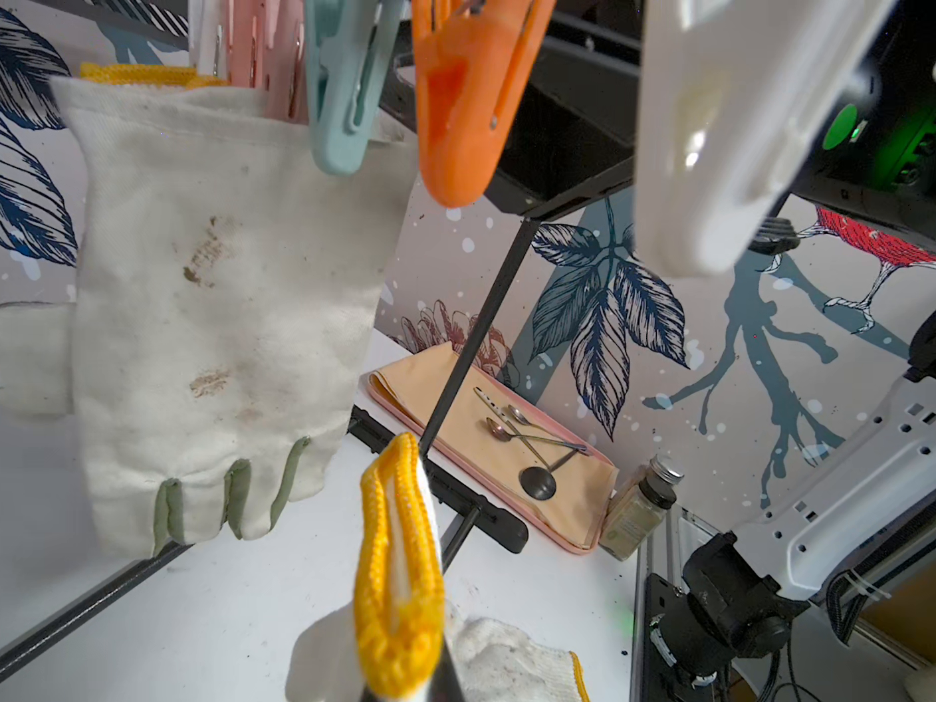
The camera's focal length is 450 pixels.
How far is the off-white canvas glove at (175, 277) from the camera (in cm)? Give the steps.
True span ≈ 16.4 cm
Edge pixels: (93, 514), (241, 89)
Span in the image = √((241 - 93)² + (514 - 89)²) = 450 px
Distance from the camera = focal length · true span / span in the image = 450 · 16.4 / 450 = 16.4 cm
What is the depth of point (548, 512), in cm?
60.1
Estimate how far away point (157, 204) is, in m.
0.148
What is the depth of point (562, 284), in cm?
74.5
